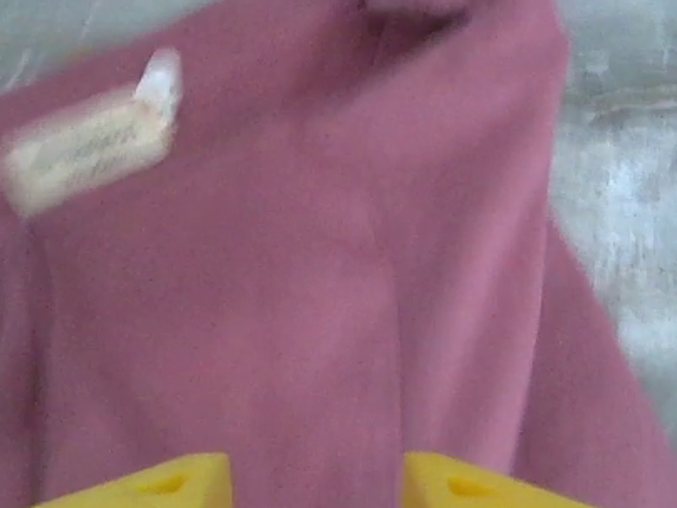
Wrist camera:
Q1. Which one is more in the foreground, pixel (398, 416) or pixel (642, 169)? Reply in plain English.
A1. Pixel (398, 416), it seems.

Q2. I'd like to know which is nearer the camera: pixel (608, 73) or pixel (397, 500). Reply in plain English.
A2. Going with pixel (397, 500).

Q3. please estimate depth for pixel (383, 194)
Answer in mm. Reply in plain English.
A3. 185mm, roughly.

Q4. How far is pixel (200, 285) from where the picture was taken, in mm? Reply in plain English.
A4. 167mm, roughly.

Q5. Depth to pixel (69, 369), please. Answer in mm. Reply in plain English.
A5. Somewhere near 155mm.

